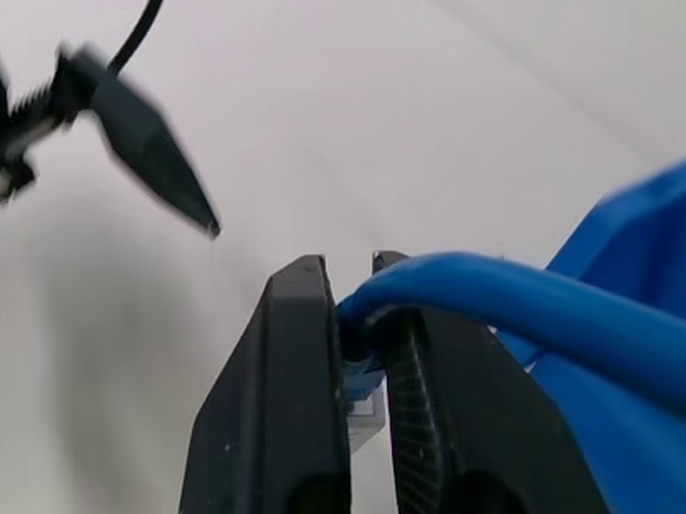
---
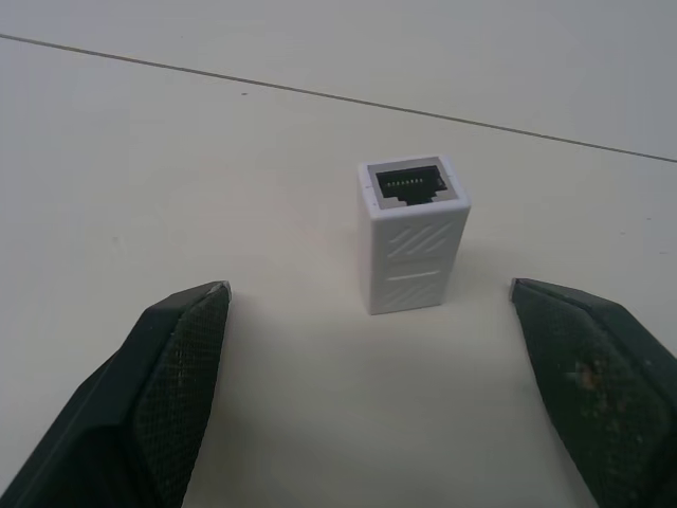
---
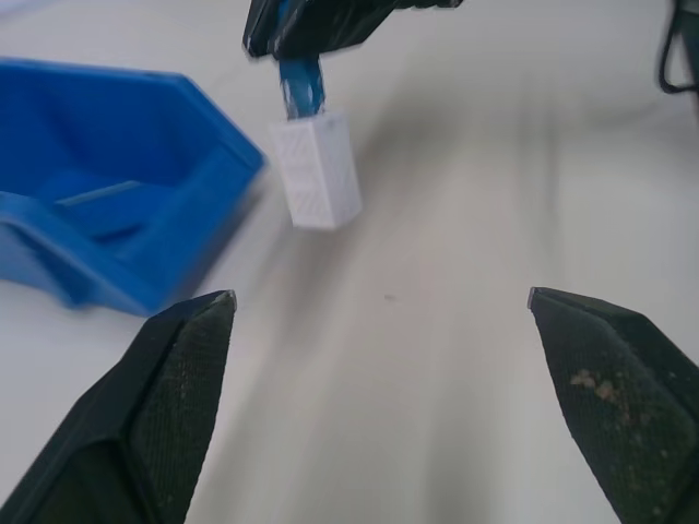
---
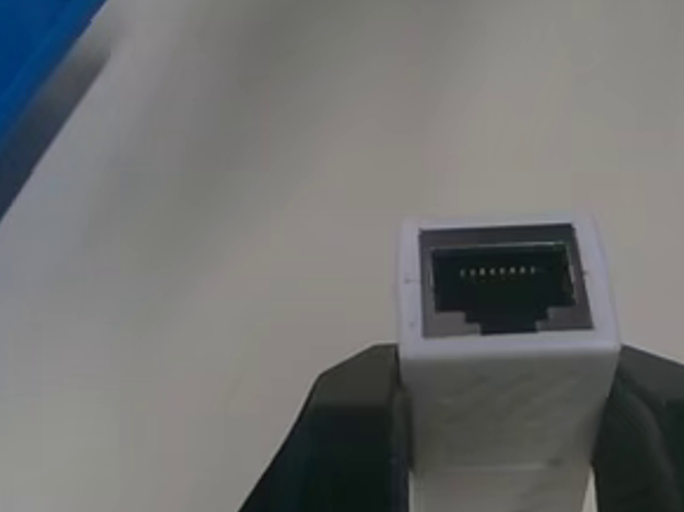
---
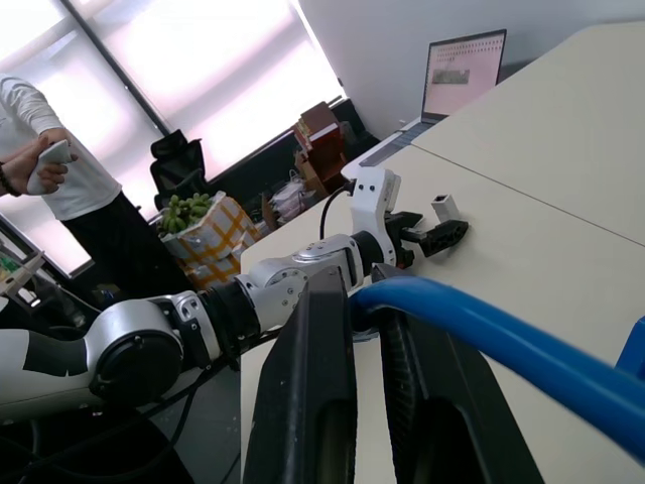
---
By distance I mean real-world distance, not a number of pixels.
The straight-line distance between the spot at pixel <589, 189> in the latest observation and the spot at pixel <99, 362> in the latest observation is 458 millimeters.
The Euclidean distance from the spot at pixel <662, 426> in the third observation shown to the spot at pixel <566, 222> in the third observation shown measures 221 millimeters.
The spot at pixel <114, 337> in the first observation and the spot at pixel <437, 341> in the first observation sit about 237 millimeters from each other.
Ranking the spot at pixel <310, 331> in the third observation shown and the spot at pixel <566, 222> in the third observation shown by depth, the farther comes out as the spot at pixel <566, 222> in the third observation shown.
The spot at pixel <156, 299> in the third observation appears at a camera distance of 202 millimeters.
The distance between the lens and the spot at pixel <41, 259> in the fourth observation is 233 millimeters.
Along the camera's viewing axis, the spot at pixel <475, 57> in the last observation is 1043 millimeters out.
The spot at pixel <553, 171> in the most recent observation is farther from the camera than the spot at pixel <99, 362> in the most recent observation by 181 millimeters.
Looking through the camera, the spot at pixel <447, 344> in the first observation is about 73 millimeters away.
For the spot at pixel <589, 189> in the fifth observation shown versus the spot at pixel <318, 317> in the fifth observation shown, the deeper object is the spot at pixel <589, 189> in the fifth observation shown.
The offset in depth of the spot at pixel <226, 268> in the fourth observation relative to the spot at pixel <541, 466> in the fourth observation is 133 millimeters.
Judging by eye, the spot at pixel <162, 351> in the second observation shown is 64 millimeters from the camera.
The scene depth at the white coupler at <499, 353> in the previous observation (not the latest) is 85 millimeters.
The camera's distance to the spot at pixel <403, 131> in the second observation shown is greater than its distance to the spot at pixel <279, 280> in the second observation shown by 34 millimeters.
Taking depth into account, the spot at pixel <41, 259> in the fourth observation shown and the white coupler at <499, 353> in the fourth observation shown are 173 millimeters apart.
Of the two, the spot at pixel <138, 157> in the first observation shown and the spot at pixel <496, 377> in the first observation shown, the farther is the spot at pixel <138, 157> in the first observation shown.
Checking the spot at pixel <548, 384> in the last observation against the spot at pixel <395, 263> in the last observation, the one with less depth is the spot at pixel <548, 384> in the last observation.
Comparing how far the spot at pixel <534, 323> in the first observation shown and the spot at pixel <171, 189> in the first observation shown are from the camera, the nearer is the spot at pixel <534, 323> in the first observation shown.
